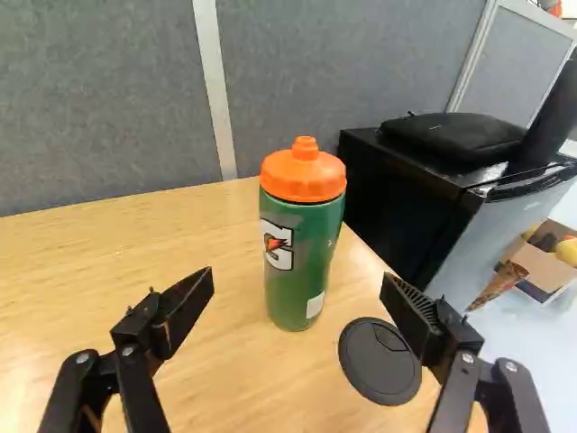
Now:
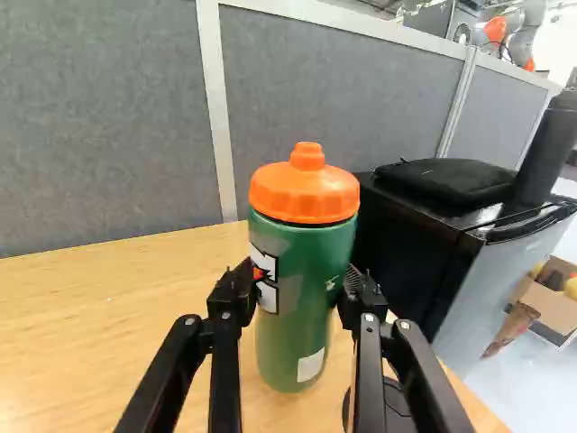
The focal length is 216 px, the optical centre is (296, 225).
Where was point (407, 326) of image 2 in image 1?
moved
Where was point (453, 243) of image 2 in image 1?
[454, 200]
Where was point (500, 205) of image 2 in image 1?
[506, 163]
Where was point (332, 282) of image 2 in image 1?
moved
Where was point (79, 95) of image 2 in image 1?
[60, 38]
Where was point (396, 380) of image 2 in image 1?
[387, 321]
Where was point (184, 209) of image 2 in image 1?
[182, 166]
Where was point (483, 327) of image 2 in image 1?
[472, 283]
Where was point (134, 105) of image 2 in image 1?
[119, 48]
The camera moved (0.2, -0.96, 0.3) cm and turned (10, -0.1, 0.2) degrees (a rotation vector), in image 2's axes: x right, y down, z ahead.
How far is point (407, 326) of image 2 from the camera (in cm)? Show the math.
In image 1: it moved, so can't triangulate
Estimated depth ≈ 11.9 cm
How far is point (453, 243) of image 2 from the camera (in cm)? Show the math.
In image 1: (454, 200)
Lens distortion: small
Corrected for the turn = (454, 200) rotated by (-10, 0.1, -0.2) degrees = (454, 237)
Parallax in y = 237 - 243 = -6 px, too small to triangulate
Estimated depth ≈ 38.5 cm
